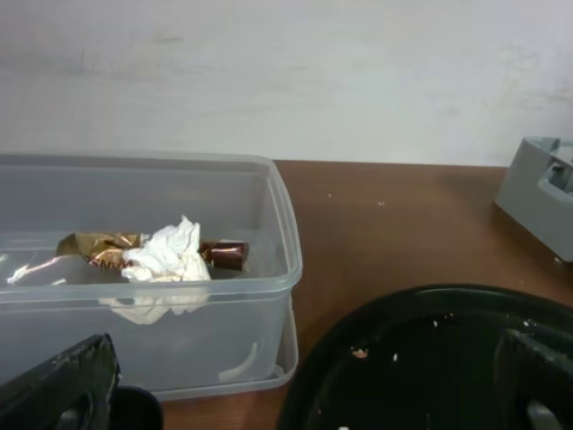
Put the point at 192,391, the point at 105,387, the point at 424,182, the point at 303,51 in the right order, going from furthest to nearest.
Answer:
the point at 424,182, the point at 303,51, the point at 192,391, the point at 105,387

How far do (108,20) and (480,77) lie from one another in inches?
22.02

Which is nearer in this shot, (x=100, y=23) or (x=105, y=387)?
(x=105, y=387)

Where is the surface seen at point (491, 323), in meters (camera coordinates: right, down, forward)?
(0.187, 0.099, 0.342)

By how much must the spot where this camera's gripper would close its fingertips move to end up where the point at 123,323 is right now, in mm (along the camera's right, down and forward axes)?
(-91, 24, 115)

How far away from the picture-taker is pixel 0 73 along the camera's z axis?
1.720ft

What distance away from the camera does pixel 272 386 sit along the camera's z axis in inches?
10.81

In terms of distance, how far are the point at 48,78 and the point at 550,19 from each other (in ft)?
2.458

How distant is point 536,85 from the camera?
0.637 meters

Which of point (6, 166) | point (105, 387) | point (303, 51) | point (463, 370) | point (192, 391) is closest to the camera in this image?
point (105, 387)

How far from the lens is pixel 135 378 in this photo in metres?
0.239

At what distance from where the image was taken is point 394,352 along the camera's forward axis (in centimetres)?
30.7

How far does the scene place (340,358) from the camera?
0.295 m

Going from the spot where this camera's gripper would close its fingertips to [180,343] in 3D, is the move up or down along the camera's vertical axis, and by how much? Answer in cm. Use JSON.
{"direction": "down", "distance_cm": 4.0}

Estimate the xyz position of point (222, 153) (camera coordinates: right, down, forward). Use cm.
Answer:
(-10.0, -9.7, 62.3)

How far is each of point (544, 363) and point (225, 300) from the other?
16.1cm

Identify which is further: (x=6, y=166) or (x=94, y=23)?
(x=94, y=23)

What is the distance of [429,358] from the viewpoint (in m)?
0.305

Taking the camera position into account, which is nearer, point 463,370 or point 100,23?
point 463,370

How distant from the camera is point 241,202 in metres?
0.385

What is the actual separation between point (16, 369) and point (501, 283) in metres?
0.423

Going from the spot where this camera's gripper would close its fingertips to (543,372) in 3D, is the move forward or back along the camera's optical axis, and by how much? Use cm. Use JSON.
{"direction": "back", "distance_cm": 2.2}

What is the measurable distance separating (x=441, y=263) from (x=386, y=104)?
11.86 inches

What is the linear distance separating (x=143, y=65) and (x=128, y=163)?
9.82 inches

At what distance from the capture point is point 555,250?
46.1 centimetres

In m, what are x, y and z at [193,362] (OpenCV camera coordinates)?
(-0.056, 0.090, 0.240)

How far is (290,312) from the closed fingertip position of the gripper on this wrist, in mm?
244
